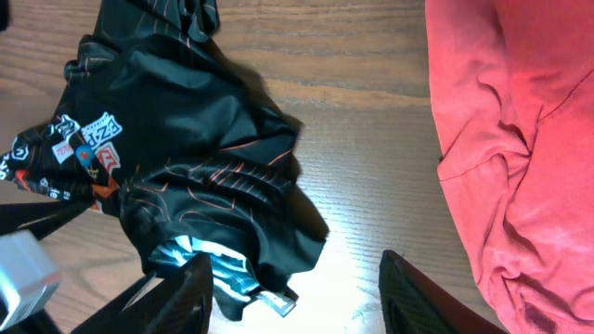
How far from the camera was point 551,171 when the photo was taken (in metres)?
0.226

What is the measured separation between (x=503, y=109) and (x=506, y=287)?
14.6cm

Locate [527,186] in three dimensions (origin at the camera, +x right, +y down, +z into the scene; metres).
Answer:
(0.182, 0.016, 0.233)

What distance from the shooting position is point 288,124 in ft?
0.924

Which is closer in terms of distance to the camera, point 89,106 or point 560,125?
point 560,125

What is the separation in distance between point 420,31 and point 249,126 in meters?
0.162

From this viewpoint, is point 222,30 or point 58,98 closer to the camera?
point 222,30

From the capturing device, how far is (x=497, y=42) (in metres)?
0.225

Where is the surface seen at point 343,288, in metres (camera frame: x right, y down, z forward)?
(0.049, 0.120, 0.294)

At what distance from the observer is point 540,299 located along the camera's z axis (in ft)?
0.794

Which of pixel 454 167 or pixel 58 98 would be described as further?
pixel 58 98

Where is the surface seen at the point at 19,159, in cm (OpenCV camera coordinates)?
(-28.5, -0.7, 31.0)

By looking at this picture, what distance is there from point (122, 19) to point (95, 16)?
59mm

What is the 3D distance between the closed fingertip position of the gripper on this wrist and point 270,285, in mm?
203

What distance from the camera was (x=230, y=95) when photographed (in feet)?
0.842

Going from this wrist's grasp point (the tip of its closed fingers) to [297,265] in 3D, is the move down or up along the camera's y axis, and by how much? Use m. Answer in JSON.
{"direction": "down", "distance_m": 0.056}

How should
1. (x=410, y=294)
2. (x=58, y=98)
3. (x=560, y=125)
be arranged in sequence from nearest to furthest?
(x=410, y=294) → (x=560, y=125) → (x=58, y=98)

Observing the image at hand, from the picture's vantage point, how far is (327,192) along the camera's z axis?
0.931 ft

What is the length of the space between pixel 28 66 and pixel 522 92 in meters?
0.500

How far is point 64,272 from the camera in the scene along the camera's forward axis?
38.2cm

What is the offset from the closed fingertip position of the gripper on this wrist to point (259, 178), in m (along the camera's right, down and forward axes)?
(-0.030, -0.024, 0.167)

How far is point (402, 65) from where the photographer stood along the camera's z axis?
9.92 inches

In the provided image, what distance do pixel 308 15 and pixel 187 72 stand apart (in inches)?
4.62

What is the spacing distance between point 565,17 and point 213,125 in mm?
269

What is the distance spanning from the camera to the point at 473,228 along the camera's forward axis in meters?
0.247

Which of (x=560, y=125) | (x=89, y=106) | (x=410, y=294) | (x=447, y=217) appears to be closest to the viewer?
(x=410, y=294)

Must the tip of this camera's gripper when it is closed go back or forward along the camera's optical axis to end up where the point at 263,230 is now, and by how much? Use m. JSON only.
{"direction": "forward", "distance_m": 0.158}
